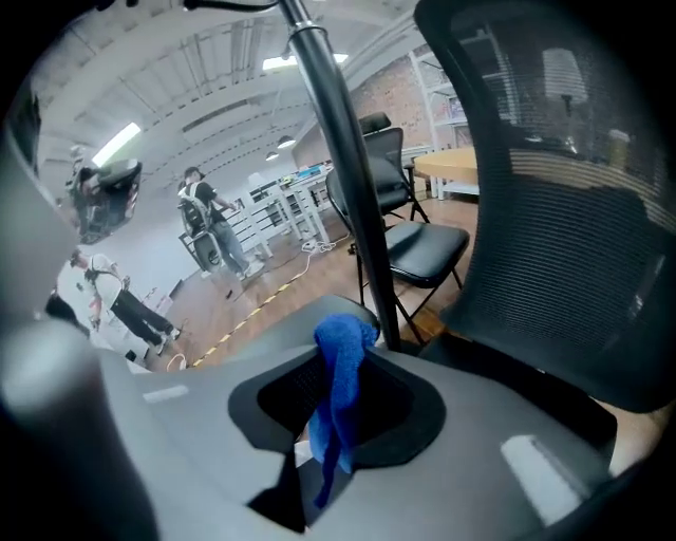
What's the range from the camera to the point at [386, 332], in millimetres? Looks like 411 millimetres.
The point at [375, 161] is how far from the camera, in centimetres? The camera is 68.6 centimetres from the point at [375, 161].
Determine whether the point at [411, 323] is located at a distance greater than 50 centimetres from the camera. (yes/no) yes
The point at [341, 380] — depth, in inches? About 3.3 inches from the camera.
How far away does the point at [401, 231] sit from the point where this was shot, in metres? That's 0.726 metres.
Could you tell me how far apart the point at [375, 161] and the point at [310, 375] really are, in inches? Best guess: 33.9 inches.
